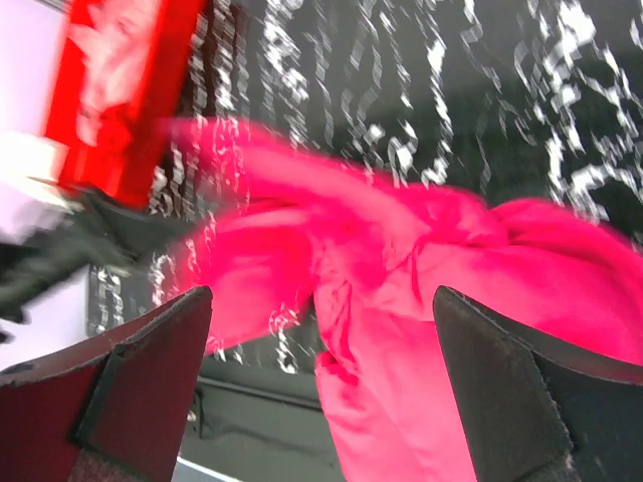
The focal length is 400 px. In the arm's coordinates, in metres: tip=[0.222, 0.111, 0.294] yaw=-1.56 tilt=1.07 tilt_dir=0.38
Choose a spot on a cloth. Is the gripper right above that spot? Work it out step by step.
Cloth: at (369, 248)
Going straight down, the gripper lands at: (482, 285)
Gap right in the image ≈ -0.106 m
Gap up in the image ≈ 0.040 m
Image right, in the arm's axes = (cos(yaw), sin(yaw)) = (cos(-1.56), sin(-1.56)) = (0.011, -1.000)
Image up, in the arm's axes = (-sin(yaw), cos(yaw)) = (1.000, 0.011)
Move = gap right * image right + gap up * image up = -0.106 * (0.011, -1.000) + 0.040 * (1.000, 0.011) = (0.039, 0.106) m
Goal = tip + move = (0.222, 0.111) + (0.039, 0.106) = (0.261, 0.217) m
Length of the move = sqrt(0.039^2 + 0.106^2) = 0.113 m
Lined up (within 0.02 m)? 0.113 >= 0.02, so no
